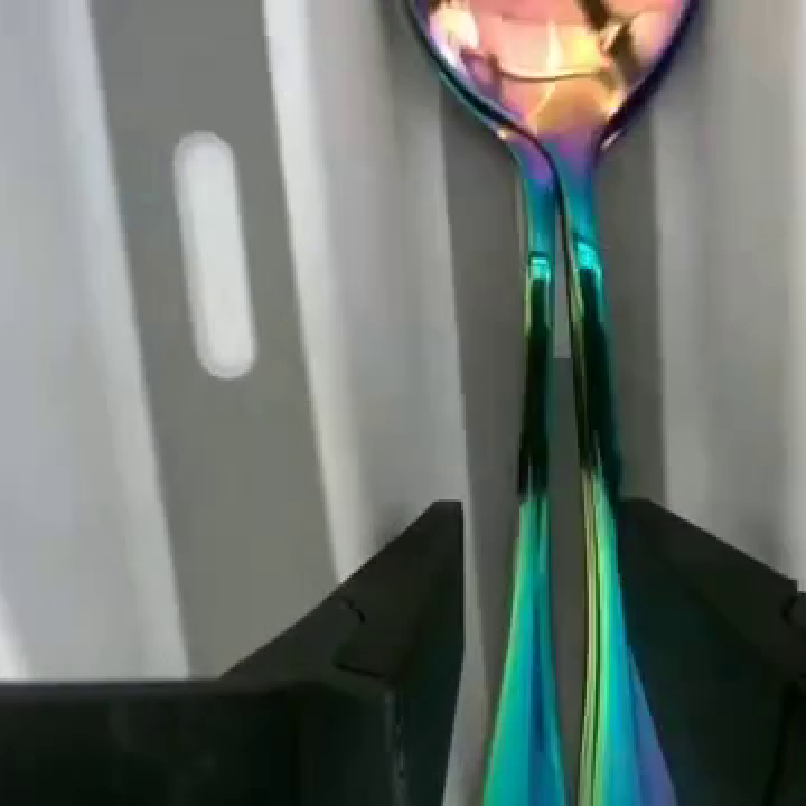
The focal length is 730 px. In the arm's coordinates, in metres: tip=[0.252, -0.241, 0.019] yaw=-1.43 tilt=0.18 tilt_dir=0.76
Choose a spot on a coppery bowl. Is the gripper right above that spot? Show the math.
Coppery bowl: pixel (551, 54)
Spot straight below the gripper: (538, 536)
Error right in the image ≈ 0.001 m
Error up in the image ≈ 0.067 m
Image right, in the arm's axes = (cos(yaw), sin(yaw)) = (cos(-1.43), sin(-1.43)) = (0.140, -0.990)
Image up, in the arm's axes = (-sin(yaw), cos(yaw)) = (0.990, 0.140)
Move = error right × image right + error up × image up = 0.001 × (0.140, -0.990) + 0.067 × (0.990, 0.140) = (0.066, 0.008) m
Target = tip + move = (0.252, -0.241) + (0.066, 0.008) = (0.318, -0.233) m
Length of the move = √(0.066² + 0.008²) = 0.066 m
Lined up (within 0.02 m)? 0.066 ≥ 0.02, so no
